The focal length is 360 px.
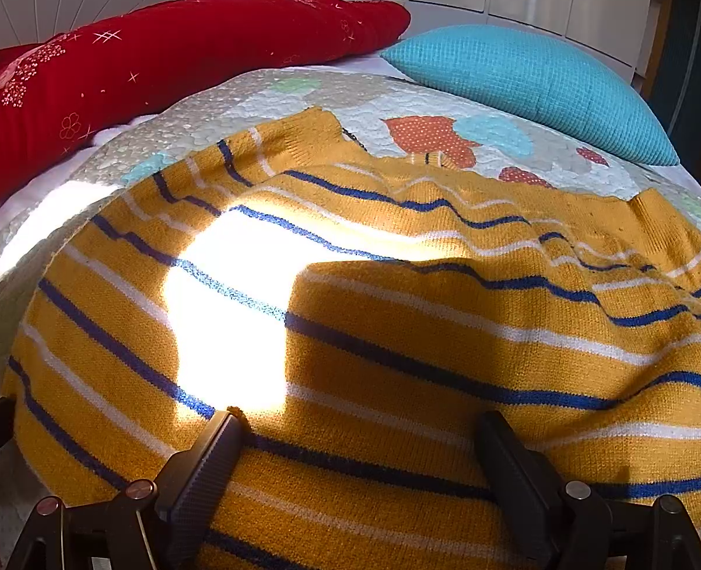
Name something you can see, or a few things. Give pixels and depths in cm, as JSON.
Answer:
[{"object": "turquoise pillow", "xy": [526, 81], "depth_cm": 37.2}, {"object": "small yellow knit sweater", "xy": [421, 338], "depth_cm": 11.5}]

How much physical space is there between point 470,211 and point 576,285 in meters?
0.061

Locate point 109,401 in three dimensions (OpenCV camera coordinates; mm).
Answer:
(-84, 38, 99)

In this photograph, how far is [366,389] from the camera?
107mm

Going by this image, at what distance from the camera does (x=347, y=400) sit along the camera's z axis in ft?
0.345

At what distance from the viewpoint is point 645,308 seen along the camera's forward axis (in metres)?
0.122

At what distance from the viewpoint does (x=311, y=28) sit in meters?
0.554

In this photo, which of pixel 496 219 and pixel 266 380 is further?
pixel 496 219

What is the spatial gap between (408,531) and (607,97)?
523mm

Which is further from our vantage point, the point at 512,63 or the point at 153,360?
the point at 512,63

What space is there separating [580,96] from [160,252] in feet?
1.622

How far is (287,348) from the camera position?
0.114m

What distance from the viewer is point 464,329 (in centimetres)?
11.5

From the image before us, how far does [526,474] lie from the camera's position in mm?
71

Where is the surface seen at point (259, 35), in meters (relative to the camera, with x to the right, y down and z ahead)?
(-0.149, -0.413, 0.471)

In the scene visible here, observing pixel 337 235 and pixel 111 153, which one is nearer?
pixel 337 235

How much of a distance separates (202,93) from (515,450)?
1.735 ft

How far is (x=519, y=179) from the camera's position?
0.887ft
